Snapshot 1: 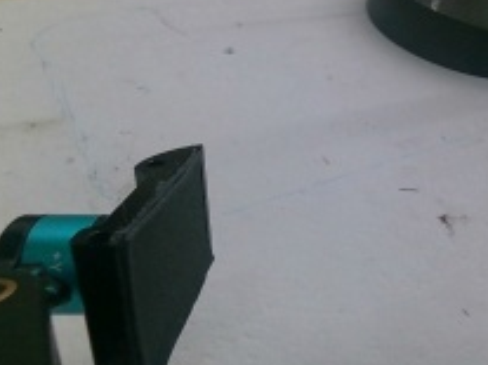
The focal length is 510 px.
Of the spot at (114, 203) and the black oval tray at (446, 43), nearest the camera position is the spot at (114, 203).
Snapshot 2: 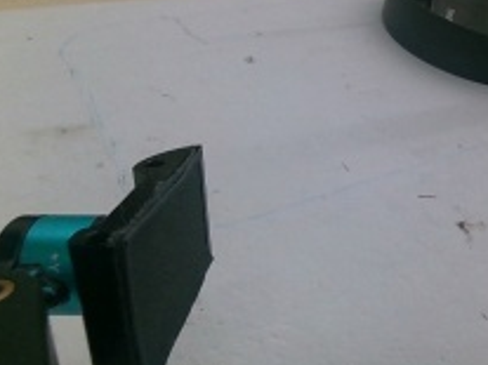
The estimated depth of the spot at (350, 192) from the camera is two hundred thirteen millimetres.
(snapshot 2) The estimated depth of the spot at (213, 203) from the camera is two hundred five millimetres.
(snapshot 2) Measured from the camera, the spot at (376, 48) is three hundred twenty millimetres away.
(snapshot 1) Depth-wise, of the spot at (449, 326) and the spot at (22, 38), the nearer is the spot at (449, 326).
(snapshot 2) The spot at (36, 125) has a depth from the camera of two hundred thirty-eight millimetres.
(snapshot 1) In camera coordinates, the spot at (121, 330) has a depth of seventy-six millimetres.
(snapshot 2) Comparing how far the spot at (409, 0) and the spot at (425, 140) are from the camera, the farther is the spot at (409, 0).
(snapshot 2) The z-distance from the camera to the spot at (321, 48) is three hundred thirteen millimetres.
